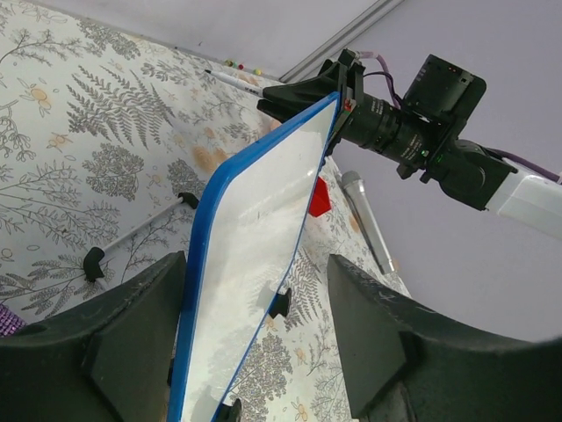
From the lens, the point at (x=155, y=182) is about 367 mm away.
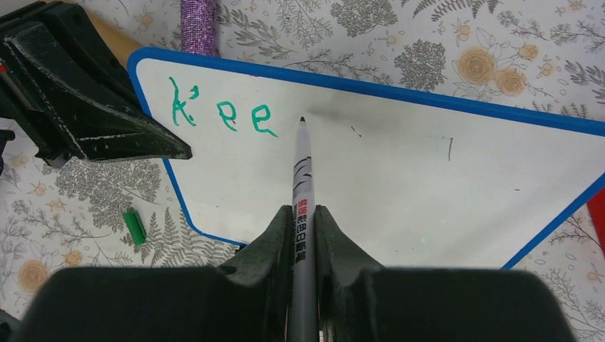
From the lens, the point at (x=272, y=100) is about 192 mm away.
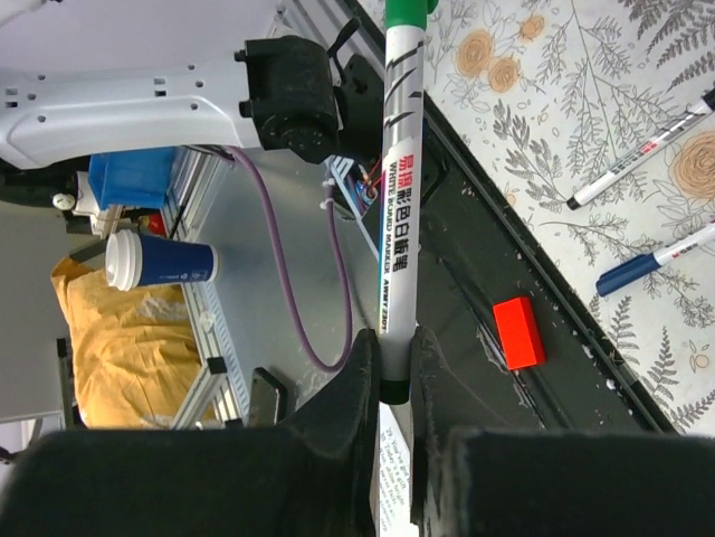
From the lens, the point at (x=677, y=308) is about 278 mm away.
